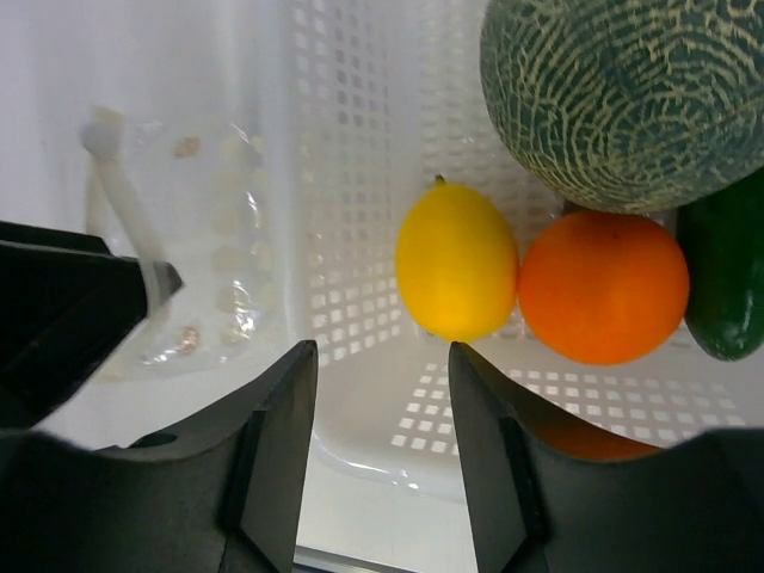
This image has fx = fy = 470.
If the robot finishes with the lemon at (457, 265) and moves on to the orange fruit at (603, 289), is its sideways motion in the image to the right or left?
right

Going sideways from the left border of the picture to the lemon at (457, 265), would the path cross the orange fruit at (603, 289)'s horizontal position?
no

